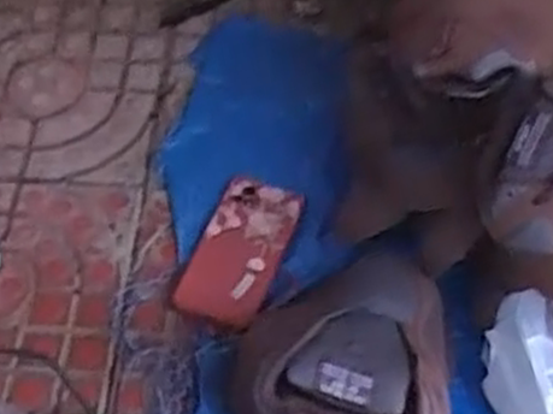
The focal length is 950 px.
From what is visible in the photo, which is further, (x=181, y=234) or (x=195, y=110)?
(x=195, y=110)

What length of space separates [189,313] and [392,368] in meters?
0.22

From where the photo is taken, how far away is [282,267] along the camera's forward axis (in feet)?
2.92

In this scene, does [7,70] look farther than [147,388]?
Yes

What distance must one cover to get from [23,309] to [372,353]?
0.34 meters

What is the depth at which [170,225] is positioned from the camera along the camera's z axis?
937 mm

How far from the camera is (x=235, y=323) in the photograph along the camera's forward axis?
0.85m

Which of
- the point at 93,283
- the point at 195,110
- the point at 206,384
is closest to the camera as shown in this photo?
the point at 206,384

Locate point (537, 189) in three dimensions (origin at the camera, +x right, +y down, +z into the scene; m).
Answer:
(0.181, -0.012, 0.663)

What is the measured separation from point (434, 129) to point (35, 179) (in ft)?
1.41

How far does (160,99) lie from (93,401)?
0.38 meters

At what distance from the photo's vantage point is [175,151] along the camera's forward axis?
0.99m

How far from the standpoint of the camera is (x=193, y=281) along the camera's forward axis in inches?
34.50

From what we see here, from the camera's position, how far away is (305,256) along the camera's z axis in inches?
35.05

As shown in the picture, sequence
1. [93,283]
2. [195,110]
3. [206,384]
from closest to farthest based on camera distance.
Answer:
[206,384]
[93,283]
[195,110]

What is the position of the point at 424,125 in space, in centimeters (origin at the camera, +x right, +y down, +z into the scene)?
(12.5, -6.9, 80.6)

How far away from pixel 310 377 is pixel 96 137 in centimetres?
42.5

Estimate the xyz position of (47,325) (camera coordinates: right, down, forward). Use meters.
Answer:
(-0.209, 0.108, 0.859)

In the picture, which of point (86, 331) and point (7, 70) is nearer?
point (86, 331)

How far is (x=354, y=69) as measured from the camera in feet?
3.04

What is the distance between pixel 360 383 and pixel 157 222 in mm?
320

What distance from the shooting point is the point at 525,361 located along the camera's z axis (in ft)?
2.59

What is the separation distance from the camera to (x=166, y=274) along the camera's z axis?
892 mm
